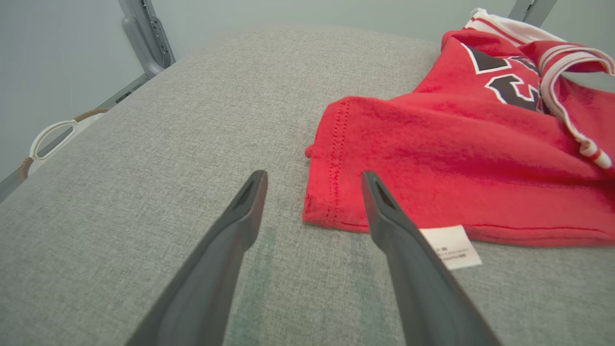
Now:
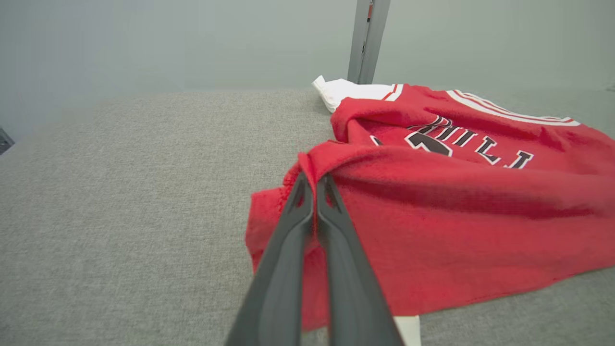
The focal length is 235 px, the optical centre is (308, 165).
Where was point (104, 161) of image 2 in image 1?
[302, 60]
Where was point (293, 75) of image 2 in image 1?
[433, 40]
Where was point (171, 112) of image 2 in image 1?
[347, 38]
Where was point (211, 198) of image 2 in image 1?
hidden
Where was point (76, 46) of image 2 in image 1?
out of view
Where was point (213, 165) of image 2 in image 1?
[399, 83]
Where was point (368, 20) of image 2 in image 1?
out of view
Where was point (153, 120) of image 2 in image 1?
[333, 41]
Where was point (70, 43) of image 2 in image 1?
out of view
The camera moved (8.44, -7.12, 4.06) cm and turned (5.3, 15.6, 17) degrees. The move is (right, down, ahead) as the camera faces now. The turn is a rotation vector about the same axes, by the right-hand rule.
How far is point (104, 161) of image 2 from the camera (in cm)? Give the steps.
In image 1: (302, 60)
Lens distortion: too large to triangulate
Depth ≈ 21.1 cm
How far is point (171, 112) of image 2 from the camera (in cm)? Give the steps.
In image 1: (347, 38)
Lens distortion: small
With the camera's turn undone = (347, 38) rotated by (-5.3, -15.6, -17) degrees = (249, 67)
Shift in x = 249 - 171 = 78 px
Pixels from centre = 249 - 308 = -59 px
Depth = (focal length × move right - pixels from centre × move ahead) / shift = (235 × 8.44 - (-59) × 4.06) / 78 = (1983.4 - (-239.54)) / 78 = 2222.94 / 78 = 28.5 cm
